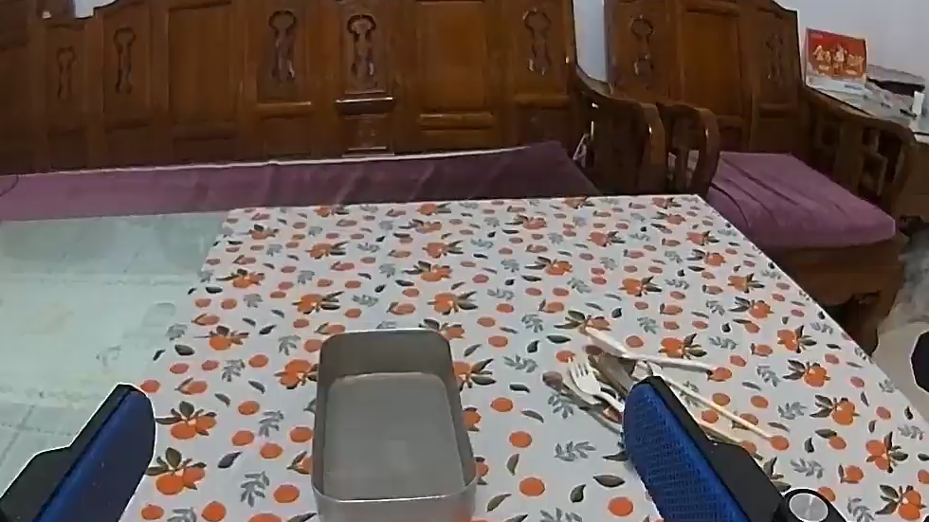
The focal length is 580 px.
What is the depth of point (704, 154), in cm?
103.0
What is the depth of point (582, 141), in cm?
144.9
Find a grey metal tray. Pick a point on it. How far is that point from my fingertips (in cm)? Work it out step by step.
Where the fingertips would meet: pixel (388, 374), depth ≈ 13.1 cm
Grey metal tray: pixel (392, 461), depth ≈ 47.0 cm
Ahead = object depth - fingertip depth = 47.0 - 13.1 = 33.9 cm
Right of the fingertips ≈ 0.3 cm
Down from the fingertips ≈ 16.9 cm
Straight-line distance = √(ahead² + right² + down²) = √(33.9² + 0.3² + 16.9²) = 37.9 cm
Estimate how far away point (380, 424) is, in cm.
51.4
